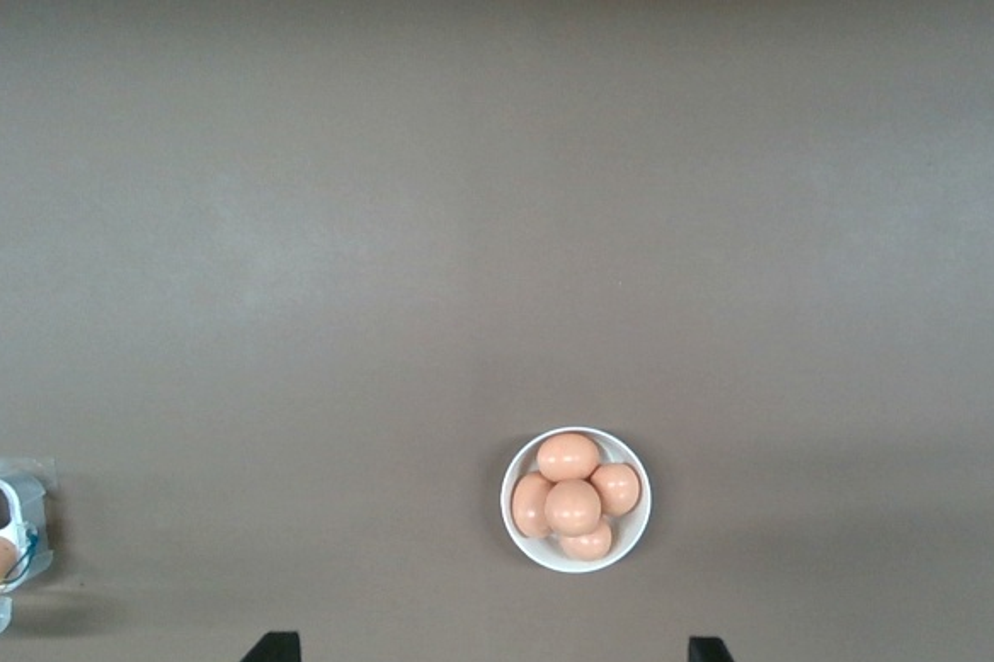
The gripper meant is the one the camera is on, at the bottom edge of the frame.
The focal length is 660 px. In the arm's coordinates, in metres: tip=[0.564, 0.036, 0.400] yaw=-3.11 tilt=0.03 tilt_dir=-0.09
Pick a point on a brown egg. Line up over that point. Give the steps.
Brown egg: pixel (567, 455)
Spot straight below the gripper: (540, 434)
Offset right in the image ≈ 0.022 m
Offset up in the image ≈ -0.015 m
Image right, in the arm's axes = (cos(yaw), sin(yaw)) = (cos(-3.11), sin(-3.11)) = (-1.000, -0.032)
Image up, in the arm's axes = (-sin(yaw), cos(yaw)) = (0.032, -1.000)
Move = offset right · image right + offset up · image up = 0.022 · (-1.000, -0.032) + (-0.015) · (0.032, -1.000) = (-0.022, 0.014) m
Target = tip + move = (0.564, 0.036) + (-0.022, 0.014) = (0.542, 0.050) m
Length of the move = √((-0.022)² + 0.014²) = 0.026 m
Lined up to begin with (within 0.02 m)? 0.026 ≥ 0.02, so no
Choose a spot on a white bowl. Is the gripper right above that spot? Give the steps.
White bowl: pixel (628, 526)
Spot straight below the gripper: (540, 434)
Offset right in the image ≈ 0.071 m
Offset up in the image ≈ -0.075 m
Image right, in the arm's axes = (cos(yaw), sin(yaw)) = (cos(-3.11), sin(-3.11)) = (-1.000, -0.032)
Image up, in the arm's axes = (-sin(yaw), cos(yaw)) = (0.032, -1.000)
Move = offset right · image right + offset up · image up = 0.071 · (-1.000, -0.032) + (-0.075) · (0.032, -1.000) = (-0.073, 0.073) m
Target = tip + move = (0.564, 0.036) + (-0.073, 0.073) = (0.491, 0.109) m
Length of the move = √((-0.073)² + 0.073²) = 0.103 m
Lined up (within 0.02 m)? 0.103 ≥ 0.02, so no
